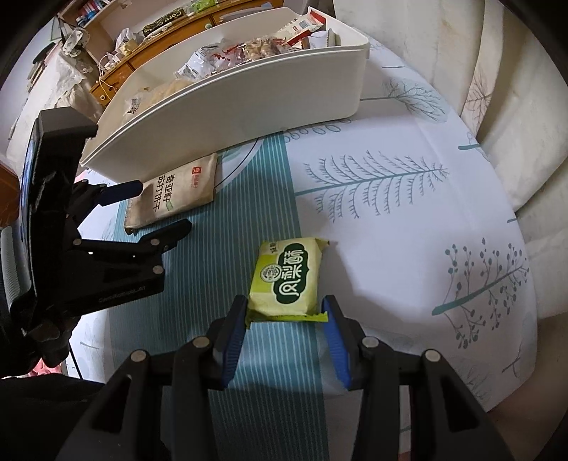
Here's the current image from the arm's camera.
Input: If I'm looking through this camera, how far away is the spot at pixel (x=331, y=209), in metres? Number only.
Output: 0.170
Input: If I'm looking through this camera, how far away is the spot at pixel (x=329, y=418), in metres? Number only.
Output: 0.123
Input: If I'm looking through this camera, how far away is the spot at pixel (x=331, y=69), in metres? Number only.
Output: 0.129
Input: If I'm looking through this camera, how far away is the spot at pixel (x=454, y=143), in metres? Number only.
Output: 0.162
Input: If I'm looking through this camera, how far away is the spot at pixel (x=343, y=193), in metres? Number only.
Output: 0.172
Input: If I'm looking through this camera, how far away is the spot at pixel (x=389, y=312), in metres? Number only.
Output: 0.138
